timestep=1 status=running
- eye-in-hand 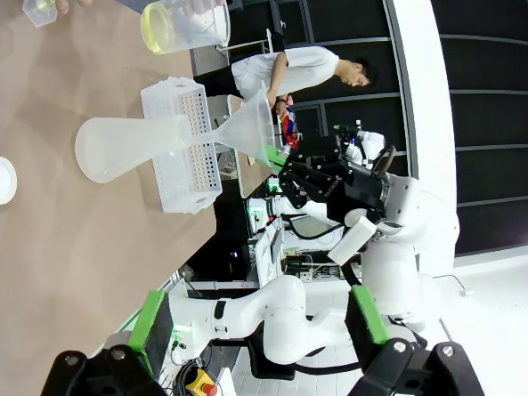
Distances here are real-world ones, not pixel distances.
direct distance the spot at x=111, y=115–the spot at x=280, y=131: 3.5 m
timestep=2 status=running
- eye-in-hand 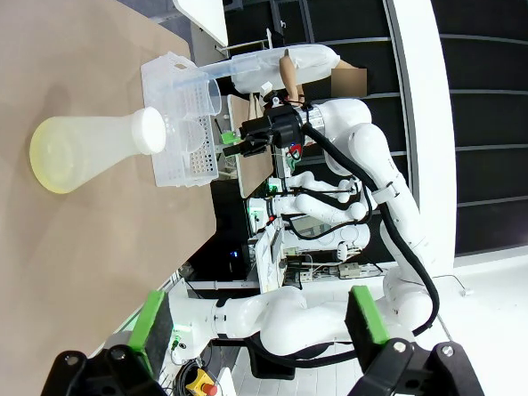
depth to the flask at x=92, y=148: 0.3 m
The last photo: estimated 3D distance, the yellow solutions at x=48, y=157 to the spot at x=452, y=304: 4.5 m
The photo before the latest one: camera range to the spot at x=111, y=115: 0.5 m
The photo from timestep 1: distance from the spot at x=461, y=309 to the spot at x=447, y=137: 2.5 m
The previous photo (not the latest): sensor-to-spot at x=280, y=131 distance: 3.9 m
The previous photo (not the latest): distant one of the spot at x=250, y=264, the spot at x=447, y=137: the spot at x=447, y=137
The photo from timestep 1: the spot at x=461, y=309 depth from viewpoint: 3.4 m
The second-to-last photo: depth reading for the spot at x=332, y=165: 0.4 m
